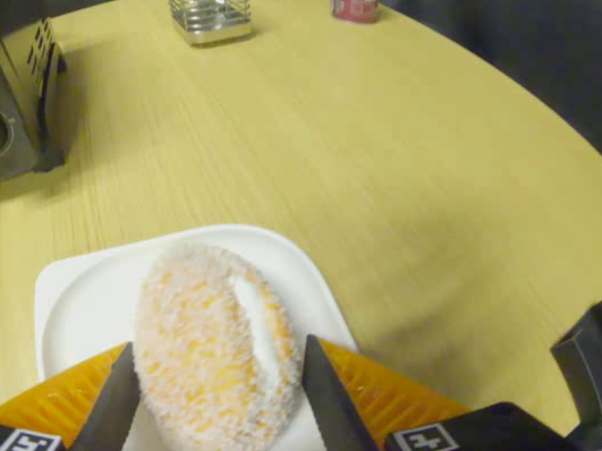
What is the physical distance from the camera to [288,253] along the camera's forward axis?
177 mm

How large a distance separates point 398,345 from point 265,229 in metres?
0.094

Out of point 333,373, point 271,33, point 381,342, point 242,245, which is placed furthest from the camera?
point 271,33

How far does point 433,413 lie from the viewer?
3.59 inches

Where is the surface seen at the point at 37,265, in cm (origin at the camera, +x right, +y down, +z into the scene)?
(-14.4, 2.8, 16.8)

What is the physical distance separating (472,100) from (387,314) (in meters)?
0.241

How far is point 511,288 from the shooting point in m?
0.177

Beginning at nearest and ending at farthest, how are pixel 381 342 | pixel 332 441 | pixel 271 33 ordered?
pixel 332 441, pixel 381 342, pixel 271 33

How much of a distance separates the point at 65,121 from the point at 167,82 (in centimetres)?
9.9

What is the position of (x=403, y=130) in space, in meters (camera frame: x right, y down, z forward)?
(0.076, -0.076, 0.253)

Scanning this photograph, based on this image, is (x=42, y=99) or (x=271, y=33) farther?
(x=271, y=33)

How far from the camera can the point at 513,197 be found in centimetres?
21.8

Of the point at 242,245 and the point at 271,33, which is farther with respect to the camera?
the point at 271,33

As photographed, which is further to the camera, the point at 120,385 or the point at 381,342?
the point at 381,342

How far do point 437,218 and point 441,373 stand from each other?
0.322 feet

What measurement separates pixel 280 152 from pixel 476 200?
130mm

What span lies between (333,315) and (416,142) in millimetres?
156

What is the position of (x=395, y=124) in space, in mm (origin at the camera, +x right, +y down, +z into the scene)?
(72, -84, 259)

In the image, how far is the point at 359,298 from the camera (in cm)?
17.1

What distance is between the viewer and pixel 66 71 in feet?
0.998

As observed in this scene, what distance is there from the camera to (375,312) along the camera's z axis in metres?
0.167

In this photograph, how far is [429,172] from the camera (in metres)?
0.227

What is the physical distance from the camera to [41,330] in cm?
13.6
